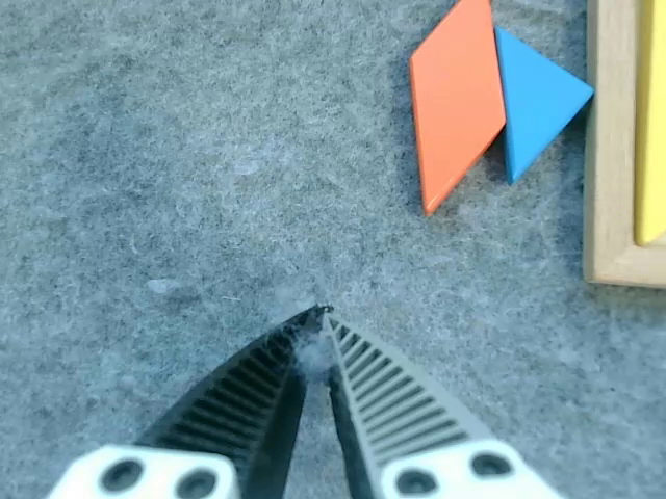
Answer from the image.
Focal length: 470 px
Looking at pixel (552,311) and pixel (219,416), the camera sits closer to pixel (219,416).
The depth at pixel (592,224) is 12.6 centimeters.
Between pixel (658,30) and pixel (59,356), the greater distance from the camera belongs to pixel (59,356).
The distance from pixel (592,224) to pixel (154,56) is 15.1 centimeters.
Measured in 3D, the distance from pixel (59,356) to pixel (658,30) is 20.1 centimeters.
Of pixel (583,395) and pixel (154,56), the more remote from the camera is pixel (154,56).
distance from pixel (583,395) to pixel (219,416) is roughly 9.6 centimeters
